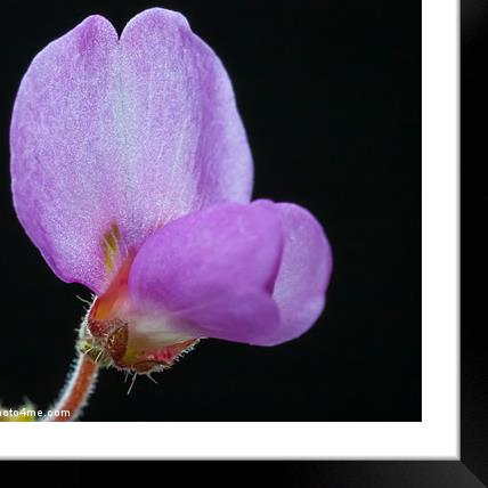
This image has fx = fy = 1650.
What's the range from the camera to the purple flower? 0.048 m.
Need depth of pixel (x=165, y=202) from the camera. 0.048 m.
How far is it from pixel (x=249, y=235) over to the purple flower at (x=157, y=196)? 0.004 m.
